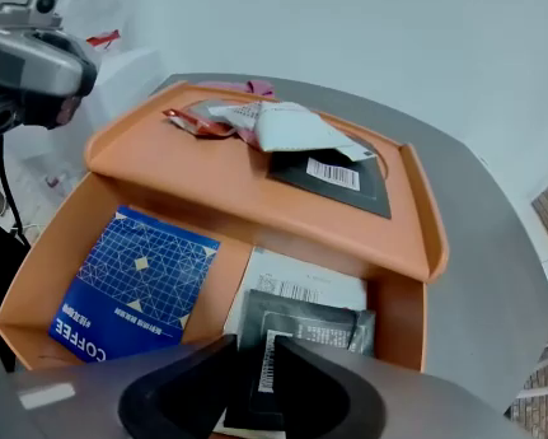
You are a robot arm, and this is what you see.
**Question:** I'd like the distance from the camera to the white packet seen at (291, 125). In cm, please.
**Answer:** 10.3

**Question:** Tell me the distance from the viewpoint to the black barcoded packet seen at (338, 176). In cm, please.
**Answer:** 12.0

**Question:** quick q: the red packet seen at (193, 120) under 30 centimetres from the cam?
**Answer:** yes

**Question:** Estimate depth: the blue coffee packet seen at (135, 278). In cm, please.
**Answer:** 11.5

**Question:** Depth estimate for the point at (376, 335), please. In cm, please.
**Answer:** 11.9

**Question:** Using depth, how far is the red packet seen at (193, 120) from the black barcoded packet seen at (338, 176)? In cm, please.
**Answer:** 10.8

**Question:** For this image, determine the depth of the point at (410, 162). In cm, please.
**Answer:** 15.1

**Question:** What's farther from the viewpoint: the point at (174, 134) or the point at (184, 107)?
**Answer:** point at (184, 107)

